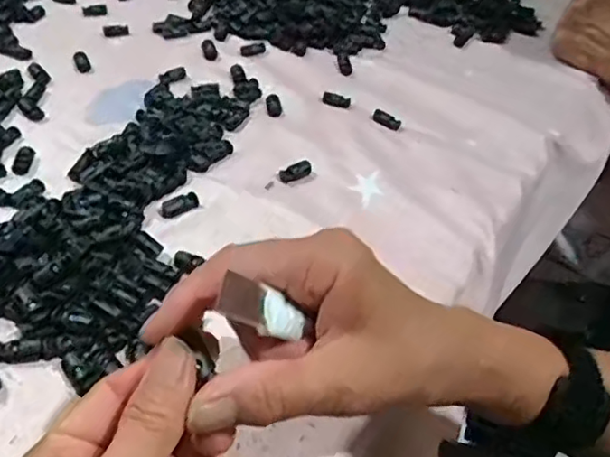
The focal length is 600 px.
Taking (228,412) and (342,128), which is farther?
(342,128)

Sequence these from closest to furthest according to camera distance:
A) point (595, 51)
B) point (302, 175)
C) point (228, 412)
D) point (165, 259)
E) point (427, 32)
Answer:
1. point (228, 412)
2. point (165, 259)
3. point (302, 175)
4. point (595, 51)
5. point (427, 32)

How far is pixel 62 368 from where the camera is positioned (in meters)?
0.35

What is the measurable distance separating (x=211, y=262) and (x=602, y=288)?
0.58 metres

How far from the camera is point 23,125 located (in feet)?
1.72

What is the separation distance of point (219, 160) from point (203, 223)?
0.08 m

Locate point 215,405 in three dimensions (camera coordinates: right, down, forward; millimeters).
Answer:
(-32, 64, 217)

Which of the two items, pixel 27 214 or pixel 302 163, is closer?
pixel 27 214

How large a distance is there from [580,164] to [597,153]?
0.132 ft

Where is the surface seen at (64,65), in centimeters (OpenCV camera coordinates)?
(-23.5, -16.0, 59.7)

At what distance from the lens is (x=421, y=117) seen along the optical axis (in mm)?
562

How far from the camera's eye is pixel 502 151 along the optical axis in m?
0.52

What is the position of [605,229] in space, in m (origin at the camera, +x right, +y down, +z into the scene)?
(0.319, 0.001, 0.631)

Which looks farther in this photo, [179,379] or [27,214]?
[27,214]

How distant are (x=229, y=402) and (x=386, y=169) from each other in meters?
0.32

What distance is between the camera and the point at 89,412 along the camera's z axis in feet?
0.74

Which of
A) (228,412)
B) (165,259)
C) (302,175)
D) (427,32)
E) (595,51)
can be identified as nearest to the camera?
(228,412)

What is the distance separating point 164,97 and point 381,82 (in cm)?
21.3

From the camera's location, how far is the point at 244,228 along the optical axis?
0.45 m

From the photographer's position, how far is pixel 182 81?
1.923ft

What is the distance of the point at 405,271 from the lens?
444mm

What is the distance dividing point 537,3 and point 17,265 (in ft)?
2.17

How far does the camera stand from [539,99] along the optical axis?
603 mm
